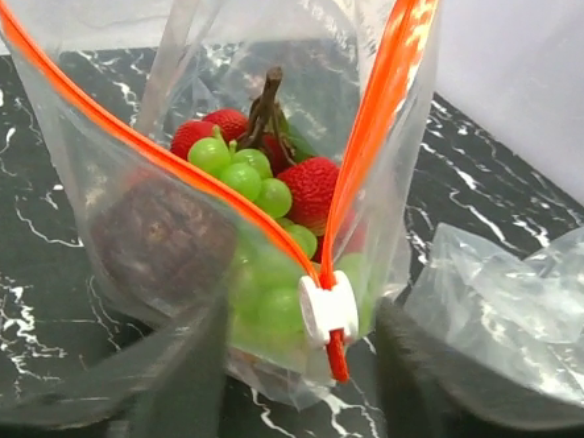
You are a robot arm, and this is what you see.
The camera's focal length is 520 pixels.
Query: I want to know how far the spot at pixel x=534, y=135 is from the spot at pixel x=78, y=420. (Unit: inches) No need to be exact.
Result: 26 inches
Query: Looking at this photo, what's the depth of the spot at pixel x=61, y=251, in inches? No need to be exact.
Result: 13 inches
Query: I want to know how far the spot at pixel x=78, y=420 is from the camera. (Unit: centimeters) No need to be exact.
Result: 6 centimeters
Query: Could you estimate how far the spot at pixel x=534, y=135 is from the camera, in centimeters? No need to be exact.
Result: 62 centimeters
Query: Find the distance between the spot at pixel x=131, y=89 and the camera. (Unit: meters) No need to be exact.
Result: 0.50 meters
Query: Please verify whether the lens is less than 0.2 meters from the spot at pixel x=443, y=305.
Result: No
